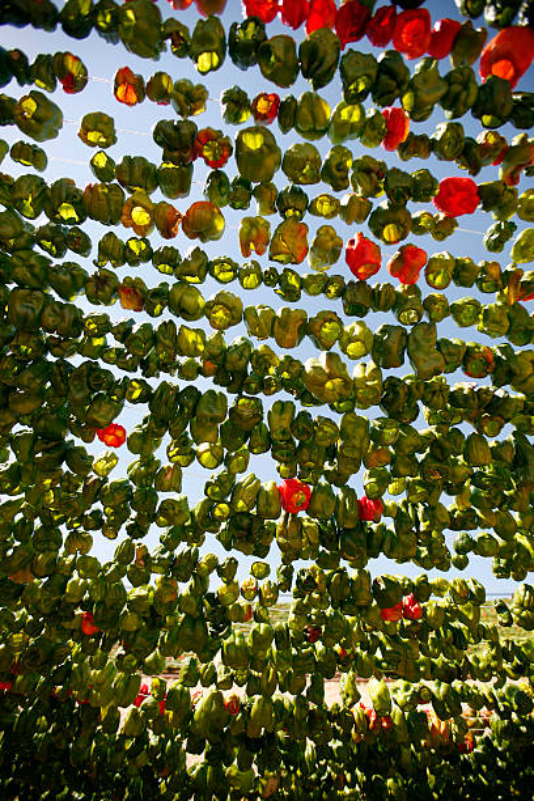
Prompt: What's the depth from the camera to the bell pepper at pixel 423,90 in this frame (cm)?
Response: about 73.4 cm

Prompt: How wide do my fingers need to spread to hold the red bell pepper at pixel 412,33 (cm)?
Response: about 6.8 cm

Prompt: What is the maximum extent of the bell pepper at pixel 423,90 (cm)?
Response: about 8.7 cm

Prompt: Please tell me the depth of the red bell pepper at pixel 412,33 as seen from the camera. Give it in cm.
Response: about 72.9 cm

